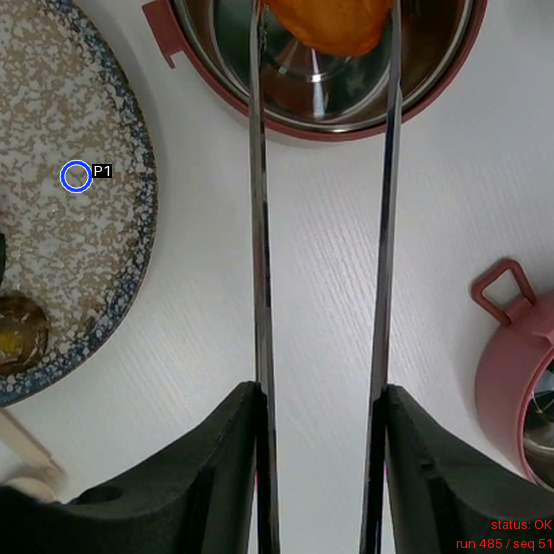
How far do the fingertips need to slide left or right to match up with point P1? About 14.9 centimetres left.
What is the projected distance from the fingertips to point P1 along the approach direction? Approximately 18.1 centimetres.
